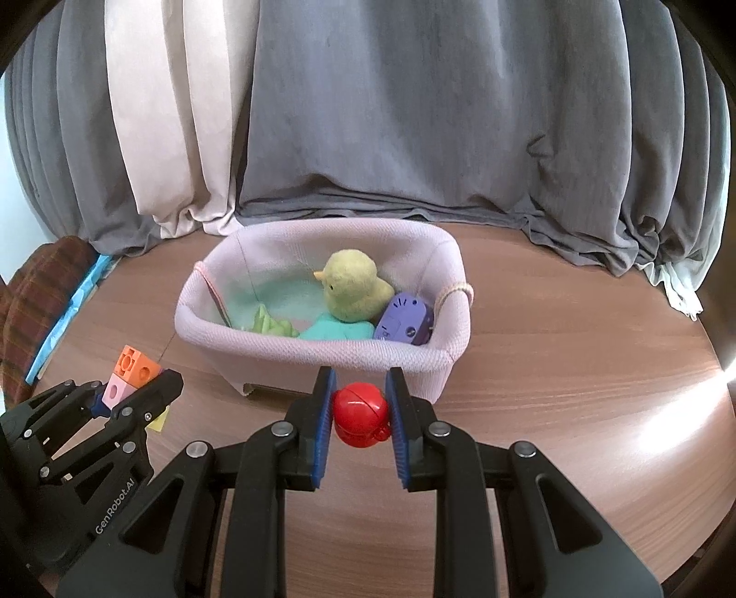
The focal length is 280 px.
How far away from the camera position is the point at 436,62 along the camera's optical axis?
0.279 m

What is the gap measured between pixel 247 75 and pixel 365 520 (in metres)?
0.558

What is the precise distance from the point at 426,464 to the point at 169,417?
1.000ft

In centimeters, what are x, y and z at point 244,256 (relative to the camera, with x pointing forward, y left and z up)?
(27.5, 12.0, 4.4)

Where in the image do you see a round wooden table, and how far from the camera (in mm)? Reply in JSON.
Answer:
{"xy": [552, 368], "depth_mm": 251}

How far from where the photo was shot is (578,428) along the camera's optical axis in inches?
7.75

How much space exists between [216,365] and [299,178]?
0.327 metres

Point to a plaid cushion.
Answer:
(32, 304)

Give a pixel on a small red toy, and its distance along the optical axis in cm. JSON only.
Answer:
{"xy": [360, 414], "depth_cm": 9.1}

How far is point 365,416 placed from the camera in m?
0.091

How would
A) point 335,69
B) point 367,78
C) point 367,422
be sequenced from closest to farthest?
point 367,422 → point 335,69 → point 367,78

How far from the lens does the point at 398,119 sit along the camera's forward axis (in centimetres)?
37.7

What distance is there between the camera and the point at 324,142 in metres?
0.373

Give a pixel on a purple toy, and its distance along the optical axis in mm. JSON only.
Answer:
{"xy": [405, 320], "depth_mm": 236}

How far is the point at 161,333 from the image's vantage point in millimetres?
332

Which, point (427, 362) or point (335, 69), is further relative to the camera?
point (335, 69)

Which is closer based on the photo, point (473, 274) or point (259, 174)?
point (473, 274)

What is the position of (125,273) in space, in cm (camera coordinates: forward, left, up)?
(46.5, 52.1, 5.7)

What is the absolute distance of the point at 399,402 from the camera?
8.6 centimetres

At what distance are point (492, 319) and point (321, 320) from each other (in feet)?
0.654

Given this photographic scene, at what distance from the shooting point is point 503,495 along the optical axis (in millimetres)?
56
